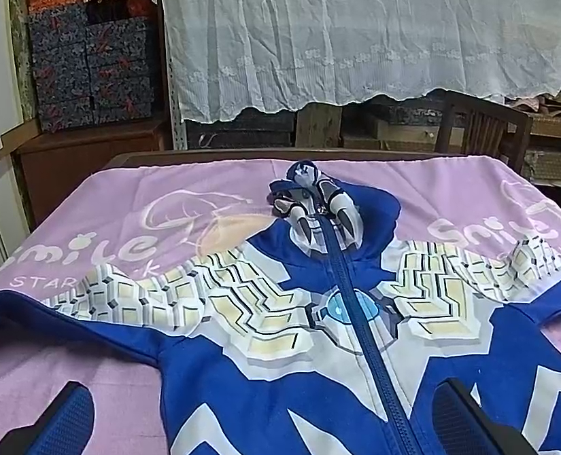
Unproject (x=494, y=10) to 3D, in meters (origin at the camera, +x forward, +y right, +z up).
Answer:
(1.207, 0.769, 0.797)

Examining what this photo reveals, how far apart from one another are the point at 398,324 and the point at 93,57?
1.55 metres

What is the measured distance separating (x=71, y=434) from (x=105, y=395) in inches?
9.03

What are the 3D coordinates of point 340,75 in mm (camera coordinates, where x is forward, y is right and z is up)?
(1326, 202, 513)

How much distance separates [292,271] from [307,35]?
106.4cm

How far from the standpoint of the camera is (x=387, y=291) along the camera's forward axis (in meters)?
0.41

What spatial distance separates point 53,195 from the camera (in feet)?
4.94

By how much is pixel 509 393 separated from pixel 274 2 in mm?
1278

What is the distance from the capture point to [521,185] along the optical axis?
0.71m

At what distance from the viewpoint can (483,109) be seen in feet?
3.74

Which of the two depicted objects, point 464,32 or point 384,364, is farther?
point 464,32

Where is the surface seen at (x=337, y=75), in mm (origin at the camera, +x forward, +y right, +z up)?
(1325, 193, 512)

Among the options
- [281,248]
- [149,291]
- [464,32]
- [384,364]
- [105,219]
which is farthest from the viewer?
[464,32]

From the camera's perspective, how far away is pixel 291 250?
45.9 cm

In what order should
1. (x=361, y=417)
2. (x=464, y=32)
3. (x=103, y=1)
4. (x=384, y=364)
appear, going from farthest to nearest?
(x=103, y=1) > (x=464, y=32) > (x=384, y=364) > (x=361, y=417)

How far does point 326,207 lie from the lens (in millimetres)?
536

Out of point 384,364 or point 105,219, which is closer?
point 384,364

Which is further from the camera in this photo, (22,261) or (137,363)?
(22,261)

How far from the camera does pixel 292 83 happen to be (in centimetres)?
132.9

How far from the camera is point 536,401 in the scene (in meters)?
0.25

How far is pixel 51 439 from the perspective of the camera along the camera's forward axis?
0.249ft

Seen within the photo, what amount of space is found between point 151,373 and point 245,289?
5.37 inches

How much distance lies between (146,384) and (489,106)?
3.980 ft
